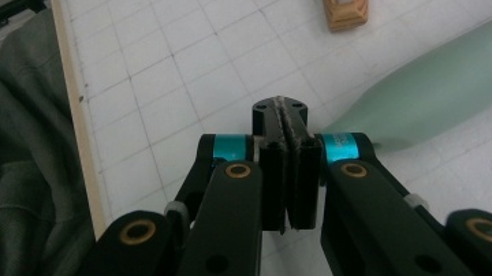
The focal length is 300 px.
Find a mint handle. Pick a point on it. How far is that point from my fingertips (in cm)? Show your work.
Where the fingertips would meet: at (269, 133), depth: about 11.2 cm
Mint handle: at (455, 92), depth: about 9.5 cm
Ahead = object depth - fingertip depth = 9.5 - 11.2 = -1.7 cm
Right of the fingertips: about 5.9 cm
Down from the fingertips: about -1.5 cm
Straight-line distance = sqrt(ahead^2 + right^2 + down^2) = sqrt((-1.7)^2 + 5.9^2 + (-1.5)^2) = 6.3 cm
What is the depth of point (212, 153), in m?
0.082
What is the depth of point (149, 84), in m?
0.140
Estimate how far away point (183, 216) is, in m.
0.066
